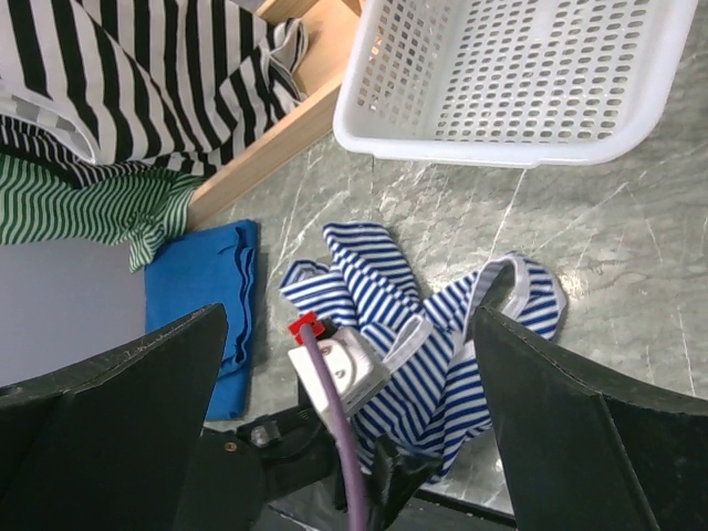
If the hand keeps moving straight where it points, how far until the fingertips are level with the white basket @ [522, 83]? 309 millimeters in the pointing direction.
Is the fingertip distance to the striped cloth @ [431, 406] shorter than 200 millimeters? True or false? false
does the gripper need to shift right to line up with the white basket @ [522, 83]
True or false? true
